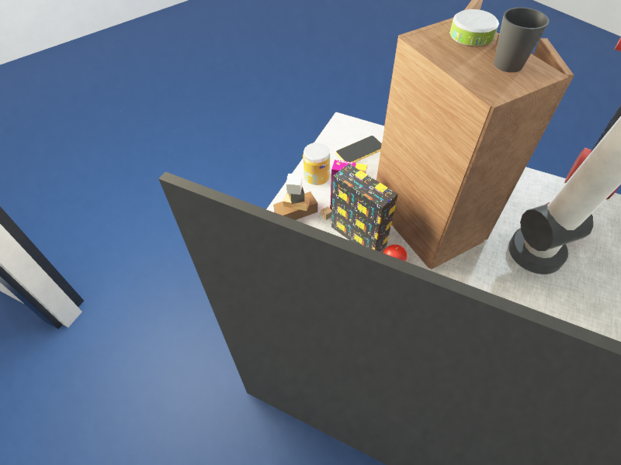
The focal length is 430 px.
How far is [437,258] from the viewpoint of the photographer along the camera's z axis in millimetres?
1089

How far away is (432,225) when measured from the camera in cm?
102.9

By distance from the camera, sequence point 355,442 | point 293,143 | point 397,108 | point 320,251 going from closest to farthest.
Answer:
1. point 320,251
2. point 397,108
3. point 355,442
4. point 293,143

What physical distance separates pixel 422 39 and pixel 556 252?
63.6 cm

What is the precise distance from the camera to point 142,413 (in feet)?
5.643

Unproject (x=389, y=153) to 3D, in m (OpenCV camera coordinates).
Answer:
(0.194, -0.196, 1.072)

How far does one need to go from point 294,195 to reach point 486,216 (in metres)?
0.484

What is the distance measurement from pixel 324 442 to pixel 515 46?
146.8 cm

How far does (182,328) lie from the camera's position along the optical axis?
1937mm

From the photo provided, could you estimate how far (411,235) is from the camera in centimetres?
113.7

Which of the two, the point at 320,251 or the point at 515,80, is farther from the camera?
the point at 515,80

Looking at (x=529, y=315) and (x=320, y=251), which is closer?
(x=529, y=315)

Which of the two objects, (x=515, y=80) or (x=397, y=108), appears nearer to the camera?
(x=515, y=80)

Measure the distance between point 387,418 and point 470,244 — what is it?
526 mm

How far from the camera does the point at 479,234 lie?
1116 millimetres

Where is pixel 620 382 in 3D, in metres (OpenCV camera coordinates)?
(0.439, 0.213, 0.615)

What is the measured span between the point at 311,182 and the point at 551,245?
0.652 metres

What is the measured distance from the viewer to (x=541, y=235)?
1.029m

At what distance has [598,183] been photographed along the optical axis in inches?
34.16

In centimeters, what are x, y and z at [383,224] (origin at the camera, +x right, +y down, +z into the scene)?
(17.6, -2.0, 105.3)

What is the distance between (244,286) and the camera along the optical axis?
964 millimetres

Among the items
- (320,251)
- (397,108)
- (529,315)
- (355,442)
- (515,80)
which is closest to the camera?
(529,315)

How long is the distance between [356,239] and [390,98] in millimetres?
371
